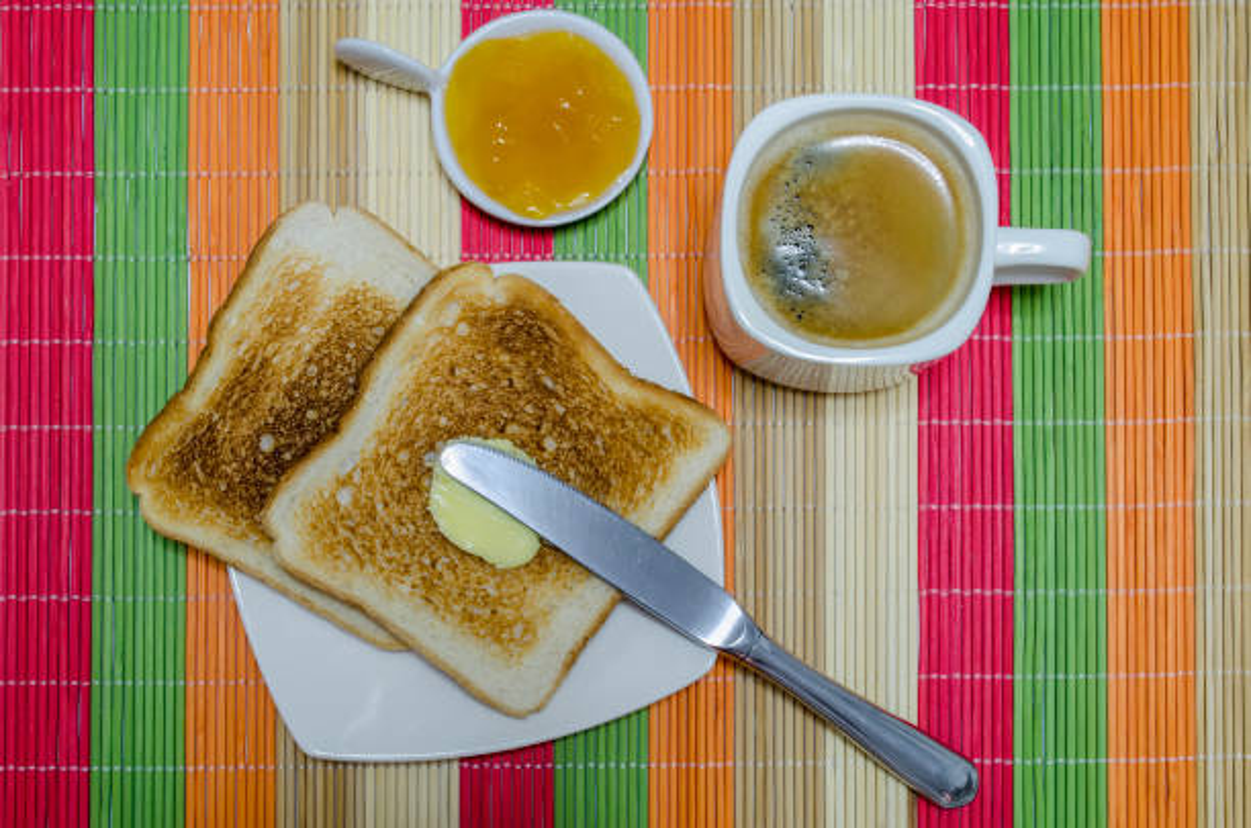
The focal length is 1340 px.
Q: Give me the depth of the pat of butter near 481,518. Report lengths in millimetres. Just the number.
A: 408
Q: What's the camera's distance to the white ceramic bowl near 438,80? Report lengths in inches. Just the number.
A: 16.3
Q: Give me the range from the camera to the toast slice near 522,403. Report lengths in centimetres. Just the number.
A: 41.5
